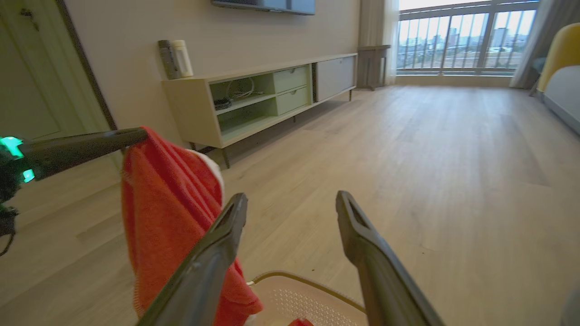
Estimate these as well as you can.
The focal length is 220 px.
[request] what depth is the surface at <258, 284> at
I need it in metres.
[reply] About 0.50 metres.
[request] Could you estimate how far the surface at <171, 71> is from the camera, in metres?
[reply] About 1.32 metres.
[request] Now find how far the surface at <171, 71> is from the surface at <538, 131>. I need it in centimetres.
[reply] About 242 centimetres.
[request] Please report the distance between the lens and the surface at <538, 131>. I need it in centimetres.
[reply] About 146 centimetres.
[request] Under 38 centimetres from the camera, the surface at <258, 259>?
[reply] No.
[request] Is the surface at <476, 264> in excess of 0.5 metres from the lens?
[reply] Yes.
